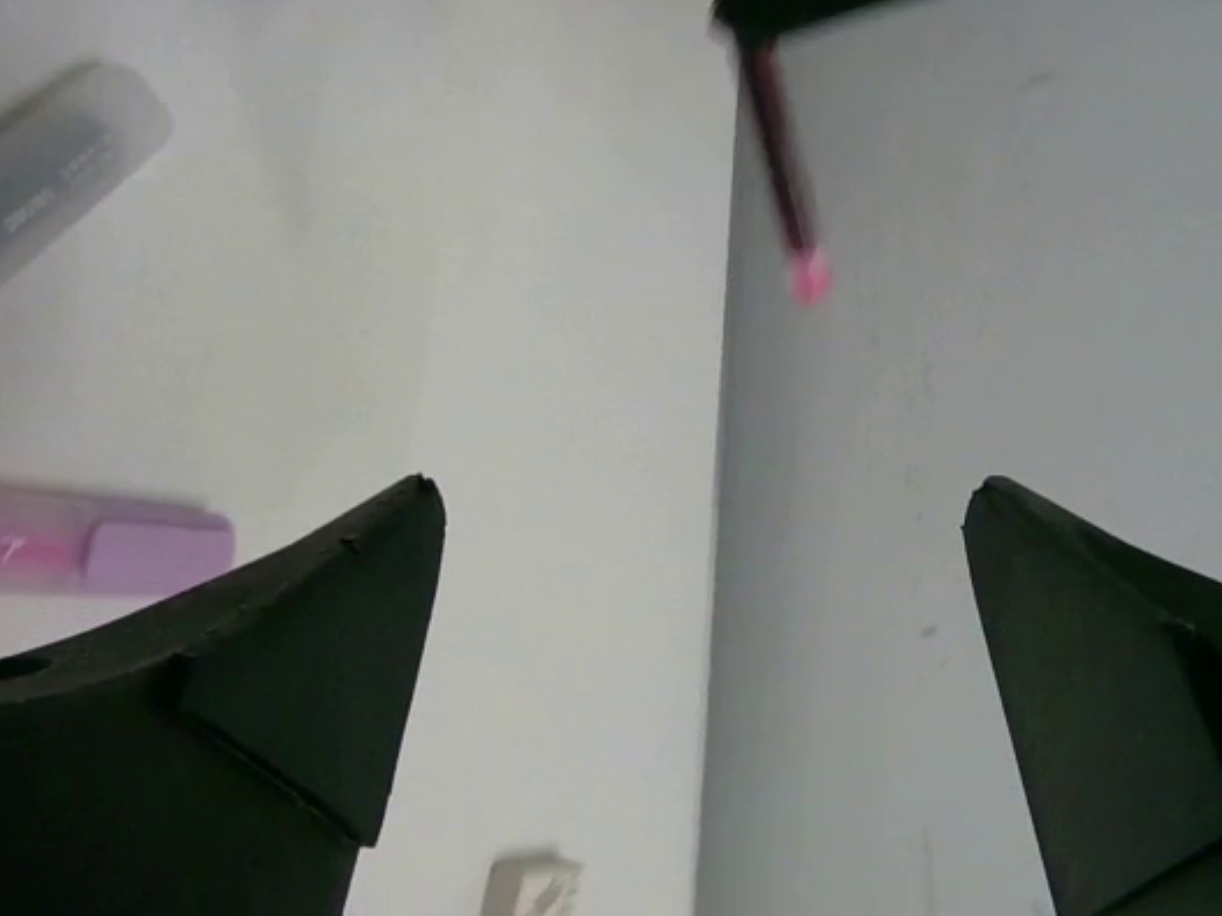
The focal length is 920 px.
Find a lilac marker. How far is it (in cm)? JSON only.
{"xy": [26, 539], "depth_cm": 20.8}
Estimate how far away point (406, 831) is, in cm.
34.3
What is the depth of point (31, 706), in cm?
6.3
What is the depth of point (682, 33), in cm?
55.7
